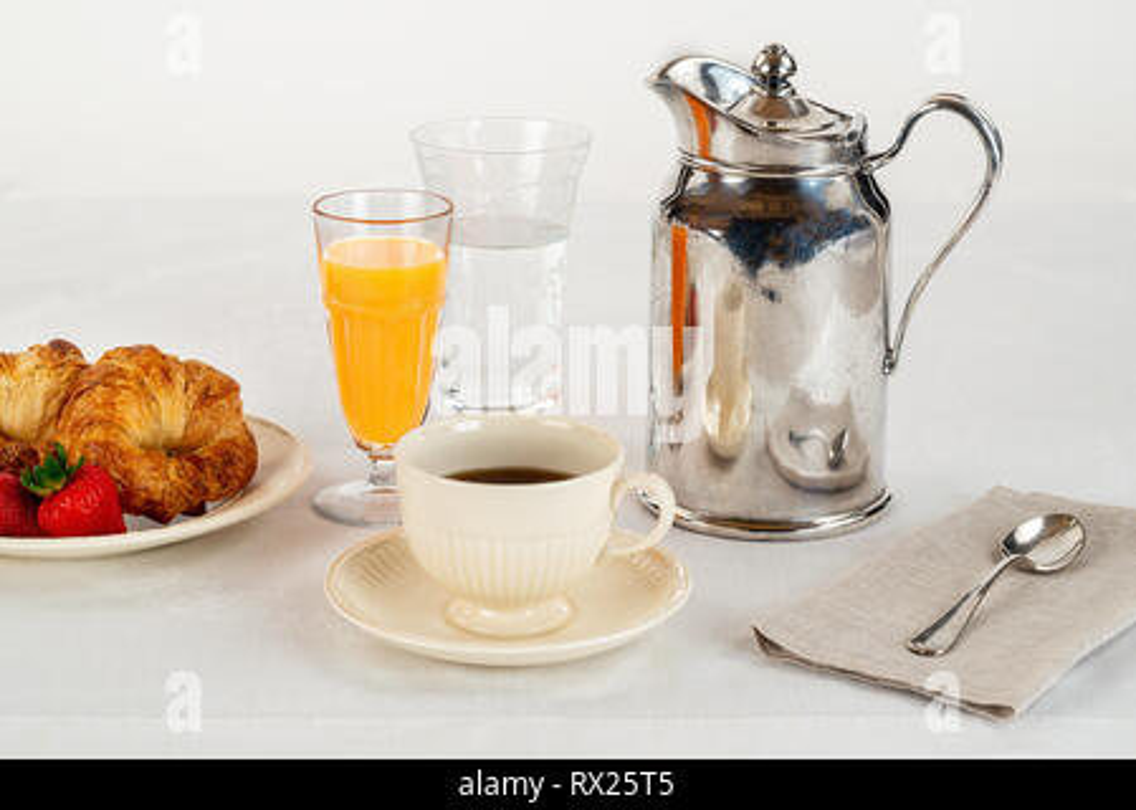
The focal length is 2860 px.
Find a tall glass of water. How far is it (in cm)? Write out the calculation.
Position in the image: (504, 256)
Edges: (499, 408), (507, 120)
Size in the image = √((507 - 499)² + (408 - 120)²) = 288 px
Real size ≈ 14.3 cm
Distance from the camera = focal length · real size / size in the image = 2860 · 14.3 / 288 = 142.0 cm
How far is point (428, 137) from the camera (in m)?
1.39
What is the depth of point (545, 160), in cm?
138.3
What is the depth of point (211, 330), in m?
1.64
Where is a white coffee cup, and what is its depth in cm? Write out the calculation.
Position in the image: (517, 520)
Edges: (403, 517), (674, 512)
Size in the image = √((674 - 403)² + (517 - 512)²) = 271 px
Real size ≈ 11.0 cm
Distance from the camera = focal length · real size / size in the image = 2860 · 11.0 / 271 = 116.1 cm
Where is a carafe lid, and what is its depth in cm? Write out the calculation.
Position in the image: (757, 117)
Edges: (651, 82), (861, 153)
Size in the image = √((861 - 651)² + (153 - 82)²) = 222 px
Real size ≈ 9.9 cm
Distance from the camera = focal length · real size / size in the image = 2860 · 9.9 / 222 = 127.5 cm
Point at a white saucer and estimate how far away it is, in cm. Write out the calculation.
Position in the image: (423, 603)
Edges: (327, 598), (681, 606)
Size in the image = √((681 - 327)² + (606 - 598)²) = 354 px
Real size ≈ 14.9 cm
Distance from the camera = focal length · real size / size in the image = 2860 · 14.9 / 354 = 120.4 cm
